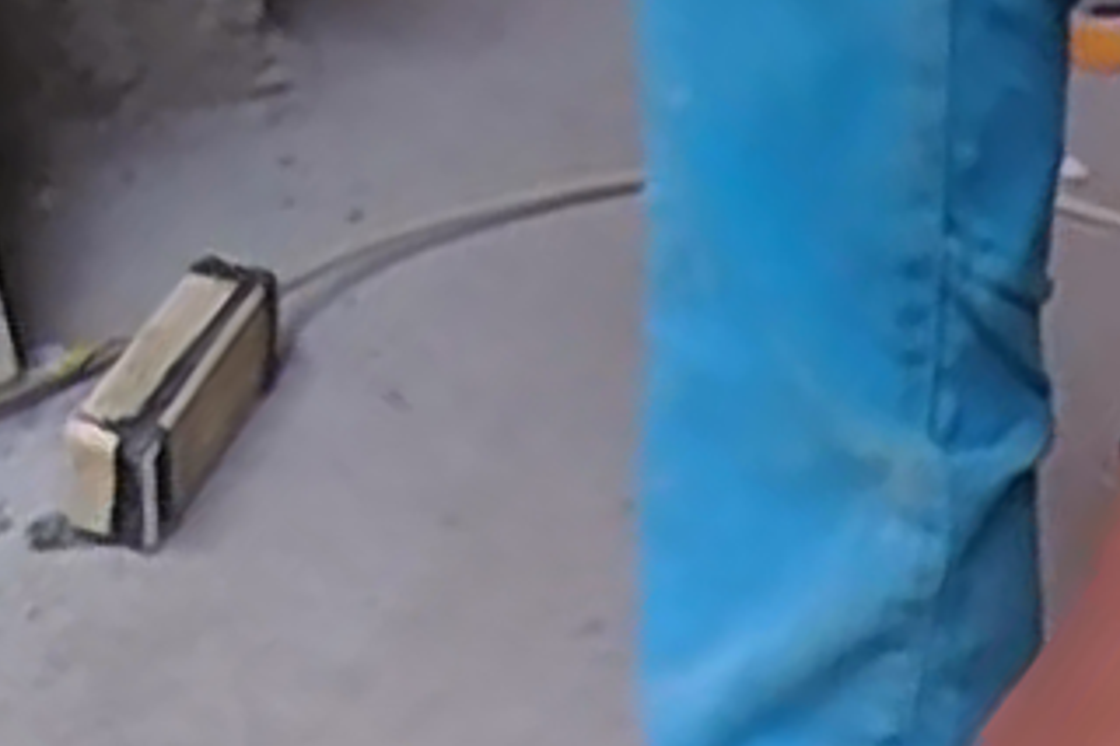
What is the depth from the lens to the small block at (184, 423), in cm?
91.4
